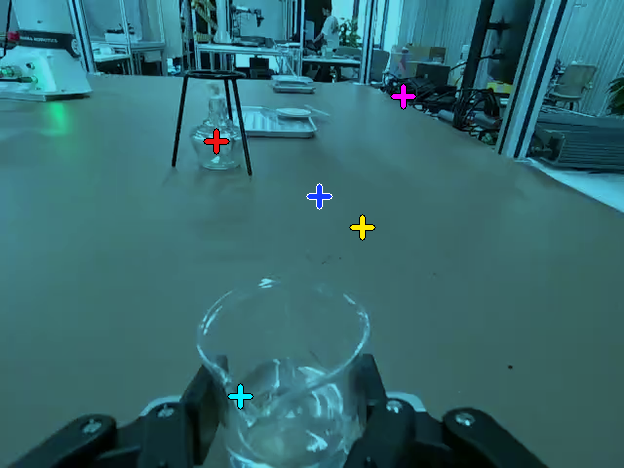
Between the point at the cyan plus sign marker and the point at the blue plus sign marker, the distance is 0.346 m.
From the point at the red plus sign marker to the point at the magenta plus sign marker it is 1.024 m.
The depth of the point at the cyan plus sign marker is 0.138 m.
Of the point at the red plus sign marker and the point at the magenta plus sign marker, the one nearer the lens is the point at the red plus sign marker.
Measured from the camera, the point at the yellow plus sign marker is 0.396 m away.
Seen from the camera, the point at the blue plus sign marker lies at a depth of 0.465 m.
